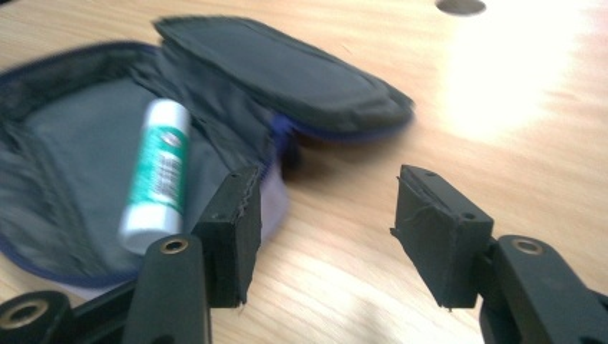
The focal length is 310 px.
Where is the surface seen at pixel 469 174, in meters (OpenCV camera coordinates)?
(0.099, 0.002, 0.185)

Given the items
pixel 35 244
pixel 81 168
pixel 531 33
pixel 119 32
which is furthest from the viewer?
pixel 119 32

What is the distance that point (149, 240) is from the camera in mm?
145

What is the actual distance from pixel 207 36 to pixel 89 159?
129mm

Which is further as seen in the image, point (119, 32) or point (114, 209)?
point (119, 32)

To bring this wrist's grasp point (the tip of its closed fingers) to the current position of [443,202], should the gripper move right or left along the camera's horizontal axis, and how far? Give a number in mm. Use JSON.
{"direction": "right", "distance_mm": 26}

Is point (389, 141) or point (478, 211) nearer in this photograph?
point (478, 211)

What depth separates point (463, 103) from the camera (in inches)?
8.93

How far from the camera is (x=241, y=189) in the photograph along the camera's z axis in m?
0.09

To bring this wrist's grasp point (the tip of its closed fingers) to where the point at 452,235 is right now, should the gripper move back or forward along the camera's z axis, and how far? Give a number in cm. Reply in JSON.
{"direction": "back", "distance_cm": 4.2}

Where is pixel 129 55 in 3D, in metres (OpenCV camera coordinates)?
(-0.142, -0.096, 0.254)

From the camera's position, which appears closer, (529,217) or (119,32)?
(529,217)

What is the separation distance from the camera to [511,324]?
6.0 cm

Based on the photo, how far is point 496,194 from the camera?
0.17 meters

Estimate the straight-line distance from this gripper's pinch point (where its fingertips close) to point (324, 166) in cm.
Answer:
8.5

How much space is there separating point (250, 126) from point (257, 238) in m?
0.11

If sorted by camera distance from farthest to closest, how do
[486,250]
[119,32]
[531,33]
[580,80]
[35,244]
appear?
[119,32] → [531,33] → [580,80] → [35,244] → [486,250]

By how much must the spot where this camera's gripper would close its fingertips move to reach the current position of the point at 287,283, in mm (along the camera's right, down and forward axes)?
(-17, 47, 38)

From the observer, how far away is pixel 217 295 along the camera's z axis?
0.243 feet

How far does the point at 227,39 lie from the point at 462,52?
20.2 centimetres

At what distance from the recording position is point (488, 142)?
0.20 m

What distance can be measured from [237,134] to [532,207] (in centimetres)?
17.5

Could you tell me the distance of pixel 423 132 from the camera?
0.21 metres

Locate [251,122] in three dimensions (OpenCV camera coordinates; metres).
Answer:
(-0.031, -0.029, 0.185)

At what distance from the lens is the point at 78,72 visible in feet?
0.79

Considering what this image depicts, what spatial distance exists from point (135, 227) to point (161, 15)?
317mm

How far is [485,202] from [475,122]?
68 millimetres
